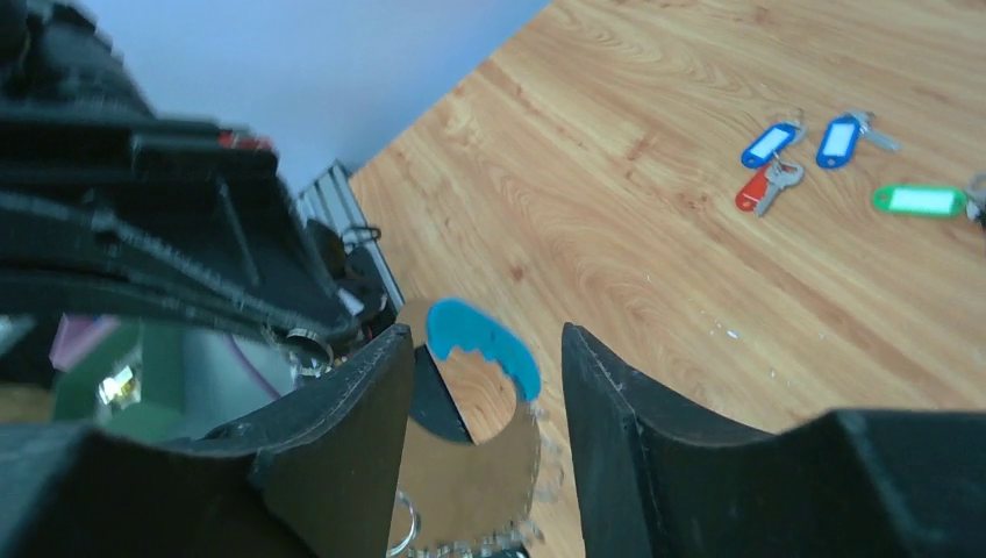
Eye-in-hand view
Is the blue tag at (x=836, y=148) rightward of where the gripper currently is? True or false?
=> True.
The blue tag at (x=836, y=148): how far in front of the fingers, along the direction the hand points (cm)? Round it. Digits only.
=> 24
